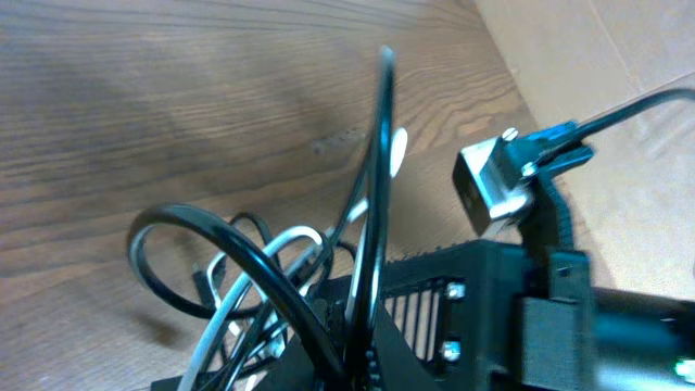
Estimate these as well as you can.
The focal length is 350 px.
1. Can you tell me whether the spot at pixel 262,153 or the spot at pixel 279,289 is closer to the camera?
spot at pixel 279,289
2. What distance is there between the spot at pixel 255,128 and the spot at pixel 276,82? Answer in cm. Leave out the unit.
6.7
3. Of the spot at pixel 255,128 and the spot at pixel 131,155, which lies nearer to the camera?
spot at pixel 131,155
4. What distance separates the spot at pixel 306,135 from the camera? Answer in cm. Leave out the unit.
38.7
